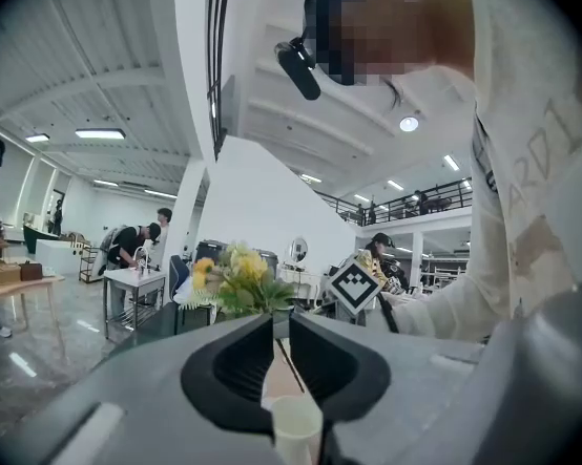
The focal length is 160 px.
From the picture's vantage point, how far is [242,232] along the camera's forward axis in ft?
10.640

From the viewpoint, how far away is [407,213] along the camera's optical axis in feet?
16.895

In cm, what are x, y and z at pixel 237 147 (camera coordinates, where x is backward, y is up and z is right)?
(-348.5, 210.9, -127.8)

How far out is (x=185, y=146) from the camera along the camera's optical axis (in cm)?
229.1

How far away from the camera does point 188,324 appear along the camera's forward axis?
1.482 meters

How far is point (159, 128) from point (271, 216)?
2.755m

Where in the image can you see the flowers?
(236, 280)

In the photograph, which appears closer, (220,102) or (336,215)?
(220,102)

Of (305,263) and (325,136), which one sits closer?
(305,263)

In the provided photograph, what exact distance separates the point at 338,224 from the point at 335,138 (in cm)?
381.7

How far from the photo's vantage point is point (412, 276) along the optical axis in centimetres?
393.4

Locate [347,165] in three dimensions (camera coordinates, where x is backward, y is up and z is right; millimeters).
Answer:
(-7345, 3326, 2809)

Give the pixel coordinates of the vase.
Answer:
[297,431]

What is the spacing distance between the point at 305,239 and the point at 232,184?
2.133 metres

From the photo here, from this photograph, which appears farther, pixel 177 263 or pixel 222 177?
pixel 222 177

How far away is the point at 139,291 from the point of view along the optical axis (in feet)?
3.644

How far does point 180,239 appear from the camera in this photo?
6.748 ft

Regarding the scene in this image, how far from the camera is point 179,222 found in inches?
81.90

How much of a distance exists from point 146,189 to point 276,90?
5350 mm
